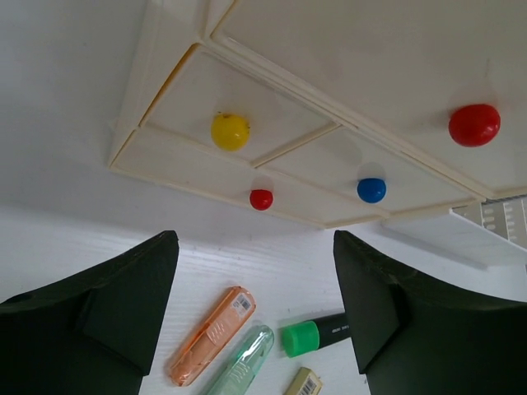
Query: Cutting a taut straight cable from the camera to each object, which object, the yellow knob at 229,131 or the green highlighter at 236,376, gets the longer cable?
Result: The green highlighter
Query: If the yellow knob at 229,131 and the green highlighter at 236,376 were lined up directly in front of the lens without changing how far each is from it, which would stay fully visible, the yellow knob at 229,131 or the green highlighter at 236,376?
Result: The yellow knob
